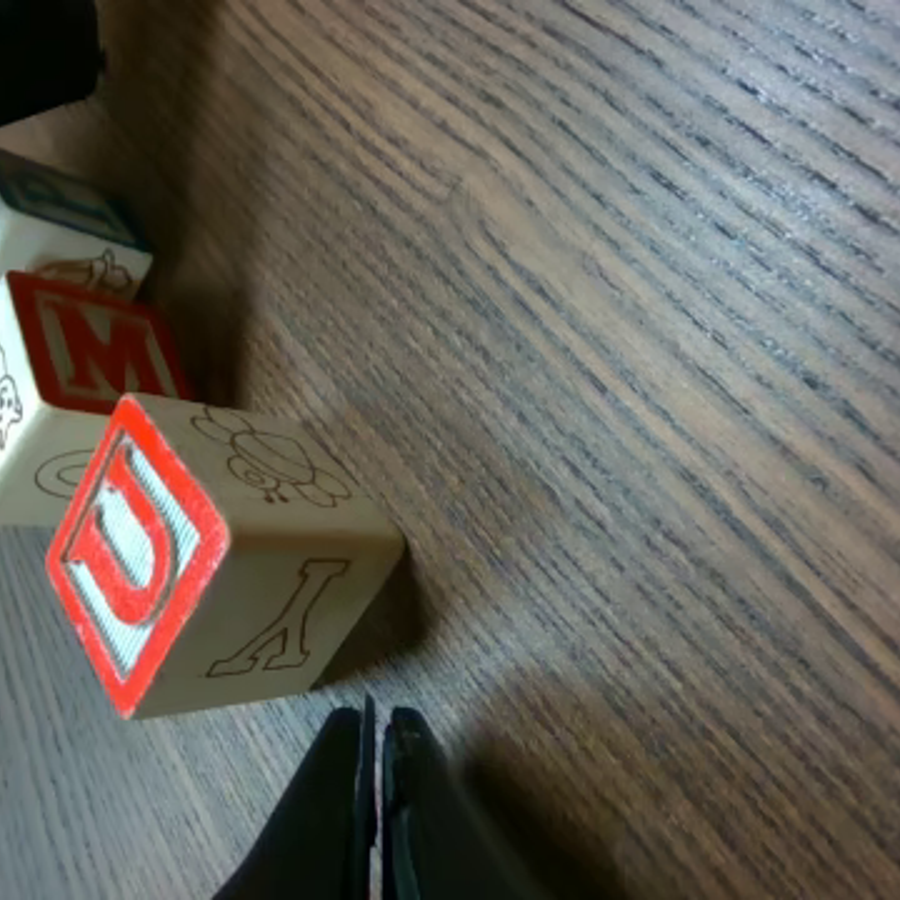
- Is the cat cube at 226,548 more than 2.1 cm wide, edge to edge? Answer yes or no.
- yes
